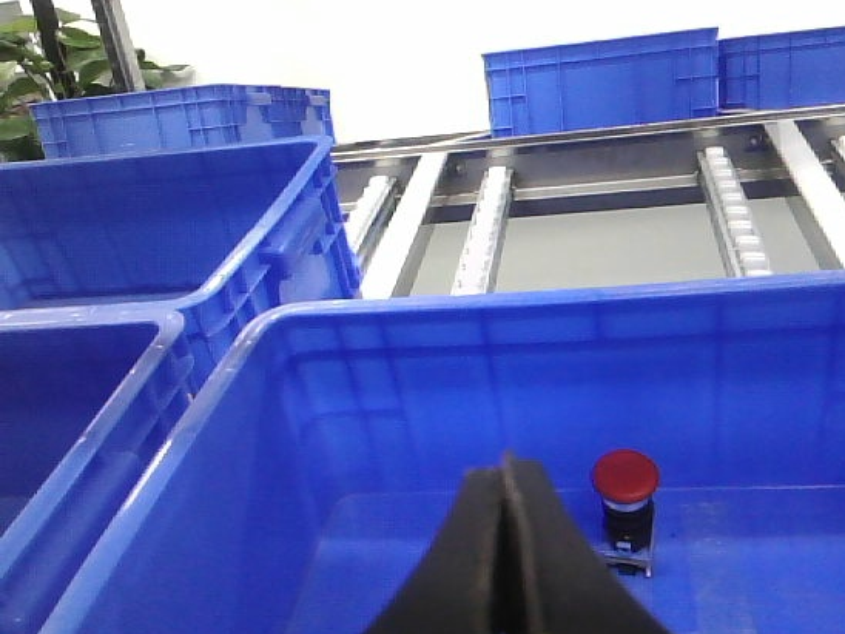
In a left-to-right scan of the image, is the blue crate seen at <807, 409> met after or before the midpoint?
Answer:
after
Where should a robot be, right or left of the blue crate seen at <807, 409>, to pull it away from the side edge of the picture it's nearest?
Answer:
left
